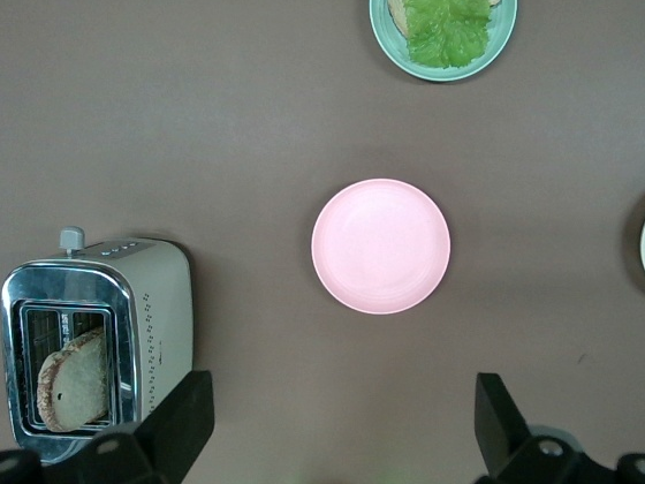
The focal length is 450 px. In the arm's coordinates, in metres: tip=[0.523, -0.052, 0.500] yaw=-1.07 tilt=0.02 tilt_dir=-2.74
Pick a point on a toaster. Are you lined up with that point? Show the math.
Toaster: pixel (127, 286)
Where the gripper would land: (366, 236)
Gap right in the image ≈ -0.268 m
Gap up in the image ≈ -0.031 m
Image right, in the arm's axes = (cos(yaw), sin(yaw)) = (cos(-1.07), sin(-1.07)) = (0.480, -0.877)
Image up, in the arm's axes = (-sin(yaw), cos(yaw)) = (0.877, 0.480)
Move = gap right × image right + gap up × image up = -0.268 × (0.480, -0.877) + (-0.031) × (0.877, 0.480) = (-0.156, 0.220) m
Goal = tip + move = (0.523, -0.052) + (-0.156, 0.220) = (0.367, 0.168) m
Distance to move = √((-0.156)² + 0.220²) = 0.270 m
Lined up (within 0.02 m)? 0.270 ≥ 0.02, so no
